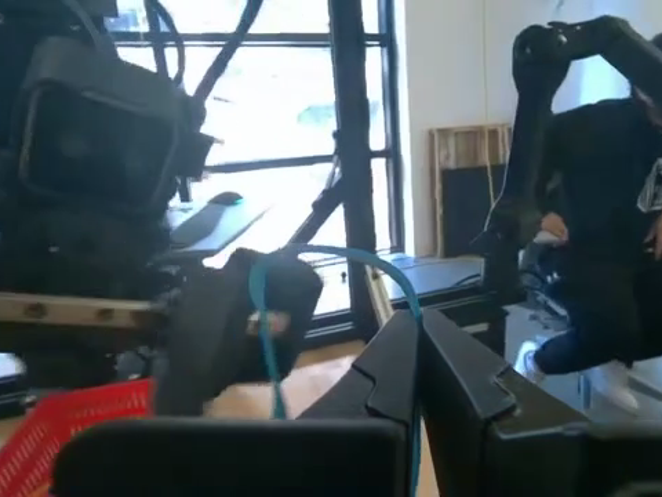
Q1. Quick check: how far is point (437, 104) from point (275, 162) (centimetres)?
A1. Approximately 129.7cm.

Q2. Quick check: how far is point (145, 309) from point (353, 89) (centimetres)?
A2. Approximately 45.9cm.

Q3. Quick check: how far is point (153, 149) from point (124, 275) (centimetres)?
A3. Approximately 4.8cm.

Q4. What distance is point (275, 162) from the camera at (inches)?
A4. Approximately 134.1in.

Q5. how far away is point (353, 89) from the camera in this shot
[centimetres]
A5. Approximately 56.2cm.

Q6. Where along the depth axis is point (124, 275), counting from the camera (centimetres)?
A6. Approximately 17.5cm.

